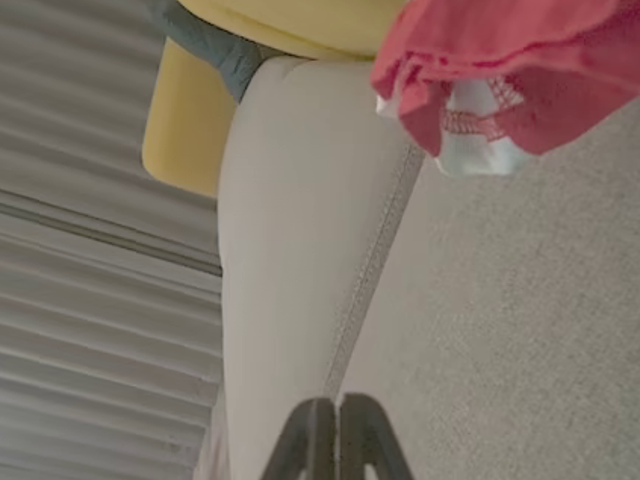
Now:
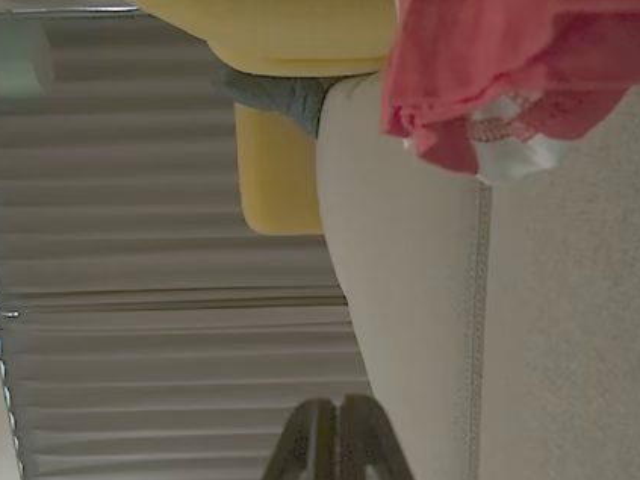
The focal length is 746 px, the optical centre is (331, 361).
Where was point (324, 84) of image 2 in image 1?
[264, 53]
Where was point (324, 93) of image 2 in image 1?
[260, 61]
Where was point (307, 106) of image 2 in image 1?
[239, 68]
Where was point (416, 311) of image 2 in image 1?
[295, 294]
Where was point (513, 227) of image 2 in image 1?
[425, 235]
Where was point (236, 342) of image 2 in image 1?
[93, 277]
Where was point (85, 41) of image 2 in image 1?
out of view
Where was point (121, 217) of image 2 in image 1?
[10, 110]
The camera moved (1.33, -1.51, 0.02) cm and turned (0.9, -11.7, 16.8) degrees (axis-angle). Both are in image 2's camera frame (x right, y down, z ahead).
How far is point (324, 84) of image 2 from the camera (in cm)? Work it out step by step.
In image 1: (264, 53)
Lens distortion: small
With the camera's turn undone = (264, 53) rotated by (-0.9, 11.7, -16.8) degrees = (331, 79)
Disparity in x = 331 - 324 = 7 px, too small to triangulate
Estimated depth: about 235.0 cm
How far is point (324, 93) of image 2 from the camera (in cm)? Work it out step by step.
In image 1: (260, 61)
Lens distortion: small
With the camera's turn undone = (260, 61) rotated by (-0.9, 11.7, -16.8) degrees = (330, 88)
Disparity in x = 330 - 324 = 6 px, too small to triangulate
Estimated depth: about 237.8 cm
